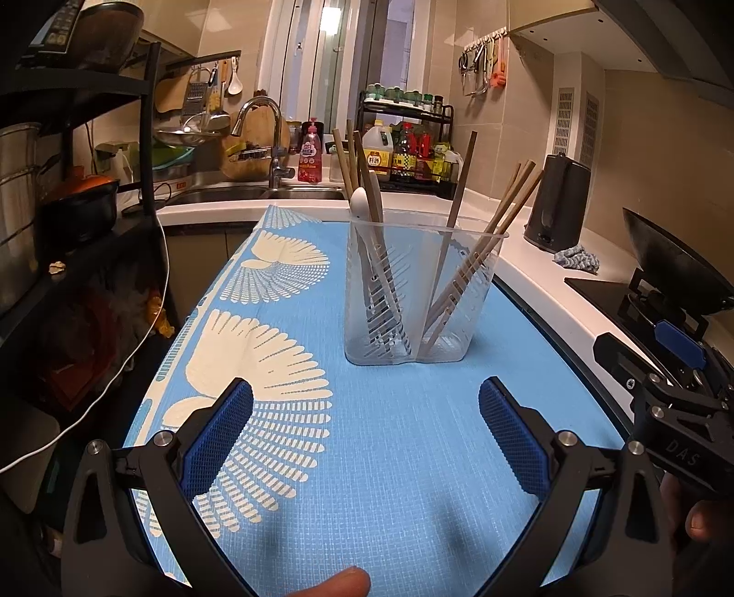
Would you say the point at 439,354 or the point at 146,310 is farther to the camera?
the point at 146,310

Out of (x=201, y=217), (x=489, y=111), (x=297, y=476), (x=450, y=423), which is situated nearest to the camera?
(x=297, y=476)

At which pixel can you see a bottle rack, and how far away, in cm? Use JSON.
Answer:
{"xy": [406, 146], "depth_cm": 100.8}

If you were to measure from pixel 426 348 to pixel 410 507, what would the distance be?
0.559 ft

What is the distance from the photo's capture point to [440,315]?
0.927ft

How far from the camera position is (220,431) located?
79mm

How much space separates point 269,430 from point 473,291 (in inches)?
9.20

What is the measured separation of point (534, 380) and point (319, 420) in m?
0.249

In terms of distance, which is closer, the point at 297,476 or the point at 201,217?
the point at 297,476

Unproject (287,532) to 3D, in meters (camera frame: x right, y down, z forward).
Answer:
(-0.054, 0.158, 0.136)

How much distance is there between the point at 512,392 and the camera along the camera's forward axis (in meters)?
0.268

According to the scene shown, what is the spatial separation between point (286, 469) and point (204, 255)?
696 mm

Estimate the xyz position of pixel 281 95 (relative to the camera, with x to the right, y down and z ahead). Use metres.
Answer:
(-0.407, -0.964, 1.040)

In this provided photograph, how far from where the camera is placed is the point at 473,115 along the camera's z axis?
871 mm

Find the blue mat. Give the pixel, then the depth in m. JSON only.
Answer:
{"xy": [376, 436], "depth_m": 0.218}

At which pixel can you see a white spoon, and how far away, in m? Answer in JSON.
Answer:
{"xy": [360, 206], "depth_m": 0.219}

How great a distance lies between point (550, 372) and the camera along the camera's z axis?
29.8cm

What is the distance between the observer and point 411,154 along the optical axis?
102.5 cm

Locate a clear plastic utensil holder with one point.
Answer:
(425, 293)

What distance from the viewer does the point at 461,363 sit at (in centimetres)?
30.7

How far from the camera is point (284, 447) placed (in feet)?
0.649
